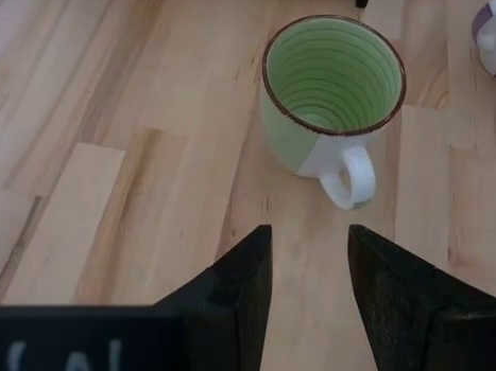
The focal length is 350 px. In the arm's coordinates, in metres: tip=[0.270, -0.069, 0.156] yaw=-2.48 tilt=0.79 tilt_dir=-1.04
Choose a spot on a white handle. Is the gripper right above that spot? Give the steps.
White handle: pixel (351, 199)
Spot straight below the gripper: (270, 301)
Error right in the picture ≈ 0.043 m
Error up in the picture ≈ 0.053 m
Picture right, in the arm's axes = (cos(yaw), sin(yaw)) = (cos(-2.48), sin(-2.48)) = (-0.789, -0.614)
Picture up, in the arm's axes = (-sin(yaw), cos(yaw)) = (0.614, -0.789)
Move = error right · picture right + error up · picture up = 0.043 · (-0.789, -0.614) + 0.053 · (0.614, -0.789) = (-0.001, -0.068) m
New position = tip + move = (0.270, -0.069) + (-0.001, -0.068) = (0.269, -0.137) m
Length of the move = √((-0.001)² + (-0.068)²) = 0.068 m
Lined up (within 0.02 m)? 0.068 ≥ 0.02, so no
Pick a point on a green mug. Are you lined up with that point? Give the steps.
Green mug: pixel (335, 80)
Spot straight below the gripper: (270, 301)
Error right in the picture ≈ 0.039 m
Error up in the picture ≈ 0.147 m
Picture right, in the arm's axes = (cos(yaw), sin(yaw)) = (cos(-2.48), sin(-2.48)) = (-0.789, -0.614)
Picture up, in the arm's axes = (-sin(yaw), cos(yaw)) = (0.614, -0.789)
Move = error right · picture right + error up · picture up = 0.039 · (-0.789, -0.614) + 0.147 · (0.614, -0.789) = (0.059, -0.140) m
New position = tip + move = (0.270, -0.069) + (0.059, -0.140) = (0.329, -0.209) m
Length of the move = √(0.059² + (-0.140)²) = 0.152 m
Lined up (within 0.02 m)? 0.152 ≥ 0.02, so no
